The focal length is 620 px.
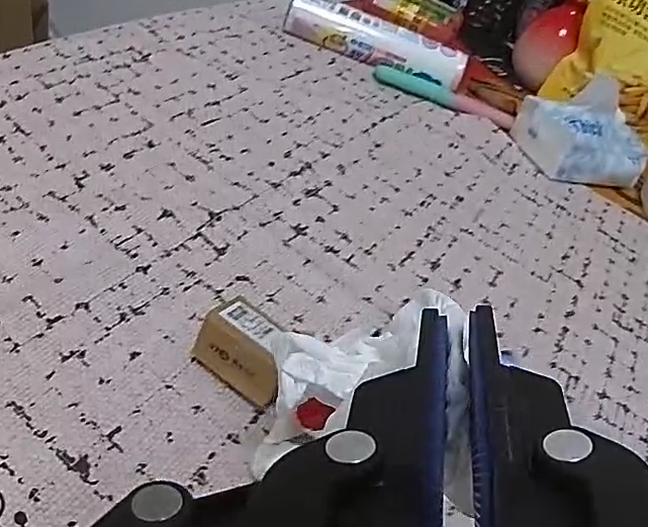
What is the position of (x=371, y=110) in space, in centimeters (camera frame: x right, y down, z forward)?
(4.3, -14.1, 56.4)

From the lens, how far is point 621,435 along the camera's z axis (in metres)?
0.35

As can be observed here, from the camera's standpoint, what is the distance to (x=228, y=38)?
1.936ft

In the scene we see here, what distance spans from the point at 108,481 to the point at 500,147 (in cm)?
50.4

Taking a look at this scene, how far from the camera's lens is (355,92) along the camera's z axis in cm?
59.3

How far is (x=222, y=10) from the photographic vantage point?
640 millimetres

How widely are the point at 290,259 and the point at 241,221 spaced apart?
41mm

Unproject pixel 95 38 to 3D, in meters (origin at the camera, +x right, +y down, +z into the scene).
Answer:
(-0.212, -0.189, 0.505)

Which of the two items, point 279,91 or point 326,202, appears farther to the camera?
point 279,91

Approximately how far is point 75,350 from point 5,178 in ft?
0.44

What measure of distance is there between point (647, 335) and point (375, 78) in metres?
0.38

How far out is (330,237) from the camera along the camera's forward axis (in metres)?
0.42

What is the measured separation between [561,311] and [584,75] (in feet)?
1.37

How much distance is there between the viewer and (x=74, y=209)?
0.35m

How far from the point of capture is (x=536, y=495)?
0.241 feet

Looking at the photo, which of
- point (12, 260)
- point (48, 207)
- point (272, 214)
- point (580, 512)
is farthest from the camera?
point (272, 214)

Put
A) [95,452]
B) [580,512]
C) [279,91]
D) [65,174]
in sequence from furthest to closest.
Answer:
[279,91] → [65,174] → [95,452] → [580,512]

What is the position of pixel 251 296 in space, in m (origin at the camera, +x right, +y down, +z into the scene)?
(-0.041, 0.019, 0.352)

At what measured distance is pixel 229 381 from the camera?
29.5cm

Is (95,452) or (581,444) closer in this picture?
(581,444)

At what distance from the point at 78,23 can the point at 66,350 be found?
1642 mm

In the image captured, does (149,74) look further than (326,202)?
Yes

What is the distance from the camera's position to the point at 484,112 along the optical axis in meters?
0.64
